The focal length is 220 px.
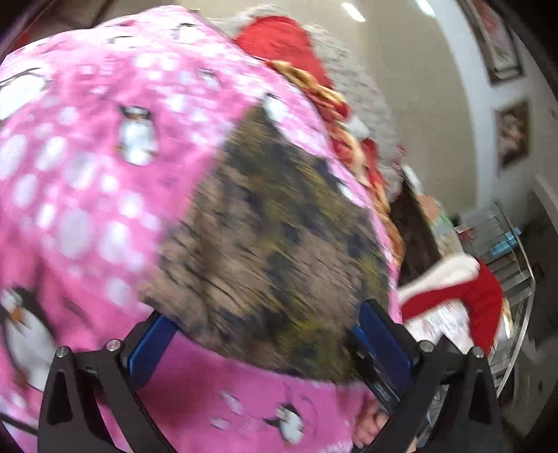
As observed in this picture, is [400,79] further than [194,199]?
Yes

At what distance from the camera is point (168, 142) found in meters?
0.141

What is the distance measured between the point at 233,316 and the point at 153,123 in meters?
0.155

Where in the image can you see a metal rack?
[513,265]

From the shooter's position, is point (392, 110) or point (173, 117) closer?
point (173, 117)

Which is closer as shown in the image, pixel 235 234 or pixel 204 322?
pixel 204 322

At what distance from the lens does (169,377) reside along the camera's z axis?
92 mm

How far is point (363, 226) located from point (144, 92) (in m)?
0.398

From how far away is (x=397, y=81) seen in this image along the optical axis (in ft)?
2.837

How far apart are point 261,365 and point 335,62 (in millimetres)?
1063

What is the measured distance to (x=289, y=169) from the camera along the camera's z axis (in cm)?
24.8

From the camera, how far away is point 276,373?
0.154 metres

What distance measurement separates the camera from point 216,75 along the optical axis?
21.1 cm

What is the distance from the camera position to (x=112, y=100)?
3.82 inches

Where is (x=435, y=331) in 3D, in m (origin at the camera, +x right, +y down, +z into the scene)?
(0.655, 0.371, 0.597)

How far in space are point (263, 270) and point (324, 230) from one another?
130 mm

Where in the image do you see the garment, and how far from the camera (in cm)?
(272, 244), 18.7 cm

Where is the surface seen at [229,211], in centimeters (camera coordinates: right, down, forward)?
(-3.2, -2.1, 16.7)

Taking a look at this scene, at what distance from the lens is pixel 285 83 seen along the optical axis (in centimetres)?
32.4
